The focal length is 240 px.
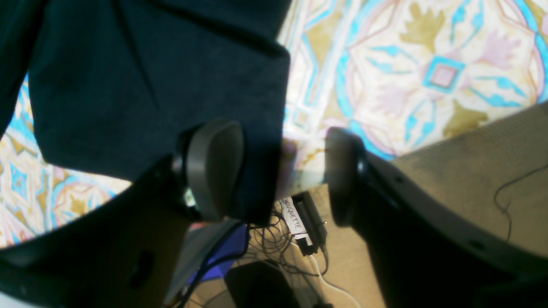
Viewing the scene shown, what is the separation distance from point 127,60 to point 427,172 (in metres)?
0.871

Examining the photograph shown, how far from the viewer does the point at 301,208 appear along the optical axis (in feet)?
2.671

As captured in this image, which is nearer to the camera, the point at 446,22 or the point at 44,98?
the point at 446,22

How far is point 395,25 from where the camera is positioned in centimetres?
10.0

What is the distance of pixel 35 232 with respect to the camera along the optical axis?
0.199m

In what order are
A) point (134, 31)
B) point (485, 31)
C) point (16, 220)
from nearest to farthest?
point (485, 31) → point (134, 31) → point (16, 220)

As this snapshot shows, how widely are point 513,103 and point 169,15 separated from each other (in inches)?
6.47

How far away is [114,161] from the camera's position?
0.516 feet

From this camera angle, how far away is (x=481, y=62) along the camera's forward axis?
0.094 m

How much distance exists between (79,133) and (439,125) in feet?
0.698

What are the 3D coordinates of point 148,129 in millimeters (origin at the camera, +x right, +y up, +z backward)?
(-76, 15, -141)

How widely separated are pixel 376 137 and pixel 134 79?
0.140 m

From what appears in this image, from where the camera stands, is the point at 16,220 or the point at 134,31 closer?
the point at 134,31

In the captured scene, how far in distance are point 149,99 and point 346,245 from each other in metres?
0.881

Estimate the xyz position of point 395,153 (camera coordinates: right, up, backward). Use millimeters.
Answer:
(57, 0, -110)

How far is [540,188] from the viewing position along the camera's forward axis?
0.692 meters

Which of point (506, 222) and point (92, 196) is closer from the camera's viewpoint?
point (92, 196)

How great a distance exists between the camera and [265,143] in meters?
0.126

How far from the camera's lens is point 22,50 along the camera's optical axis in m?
0.158

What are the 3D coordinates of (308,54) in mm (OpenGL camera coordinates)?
(16, 47, -112)

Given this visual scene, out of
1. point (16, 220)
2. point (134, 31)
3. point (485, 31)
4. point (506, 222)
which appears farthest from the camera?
point (506, 222)

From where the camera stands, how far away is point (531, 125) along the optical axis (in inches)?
26.27

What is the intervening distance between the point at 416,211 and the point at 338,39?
82mm
